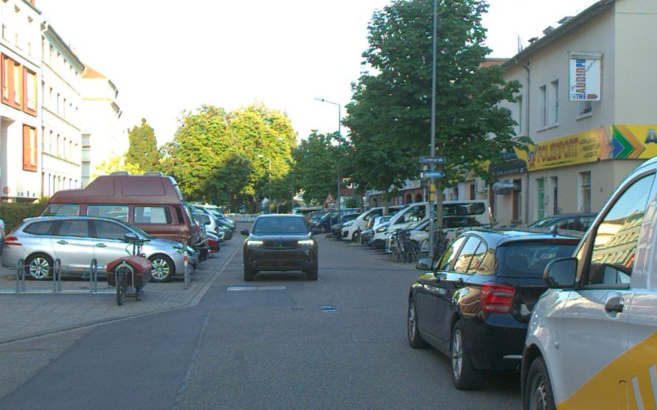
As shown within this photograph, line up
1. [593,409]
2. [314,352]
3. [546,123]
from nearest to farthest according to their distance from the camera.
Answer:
[593,409] → [314,352] → [546,123]

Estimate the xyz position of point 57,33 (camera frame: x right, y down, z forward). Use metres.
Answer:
(-19.52, -11.80, 68.36)

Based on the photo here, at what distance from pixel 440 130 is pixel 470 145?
1.21 m

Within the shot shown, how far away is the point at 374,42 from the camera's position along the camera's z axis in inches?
1333

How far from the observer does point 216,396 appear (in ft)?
26.6

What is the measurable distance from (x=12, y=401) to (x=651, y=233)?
228 inches

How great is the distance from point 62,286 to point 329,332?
8.47m

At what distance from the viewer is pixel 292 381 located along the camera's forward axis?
28.9ft

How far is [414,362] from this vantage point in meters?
10.1

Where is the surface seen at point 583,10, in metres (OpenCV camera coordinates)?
(8.26, -6.01, 31.23)

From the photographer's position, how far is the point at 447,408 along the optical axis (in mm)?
7781

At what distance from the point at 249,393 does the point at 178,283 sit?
536 inches

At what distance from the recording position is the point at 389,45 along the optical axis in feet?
107

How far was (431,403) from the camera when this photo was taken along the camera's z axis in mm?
7960

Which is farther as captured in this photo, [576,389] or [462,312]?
[462,312]

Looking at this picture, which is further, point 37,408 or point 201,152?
point 201,152

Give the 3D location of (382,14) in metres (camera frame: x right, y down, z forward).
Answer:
(1.90, -6.44, 34.03)

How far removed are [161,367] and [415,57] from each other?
79.4ft

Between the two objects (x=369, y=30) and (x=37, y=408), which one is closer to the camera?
(x=37, y=408)

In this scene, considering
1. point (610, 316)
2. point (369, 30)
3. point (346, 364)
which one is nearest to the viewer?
point (610, 316)

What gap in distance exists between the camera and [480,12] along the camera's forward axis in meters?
34.1

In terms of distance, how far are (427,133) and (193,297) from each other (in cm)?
1730

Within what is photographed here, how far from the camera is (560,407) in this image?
5858 mm
